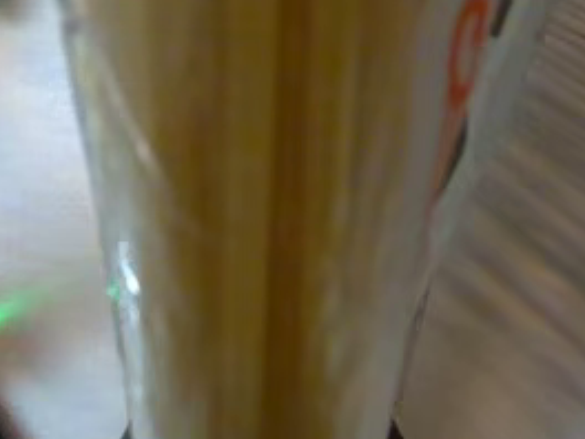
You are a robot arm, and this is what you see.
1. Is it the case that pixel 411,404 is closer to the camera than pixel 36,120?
yep
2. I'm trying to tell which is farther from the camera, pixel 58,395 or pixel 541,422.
Pixel 58,395 is more distant.
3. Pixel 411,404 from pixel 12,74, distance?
Looks like 7.6 inches.
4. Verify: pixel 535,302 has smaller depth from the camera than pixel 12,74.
yep
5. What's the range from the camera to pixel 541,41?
Approximately 5.1 inches.
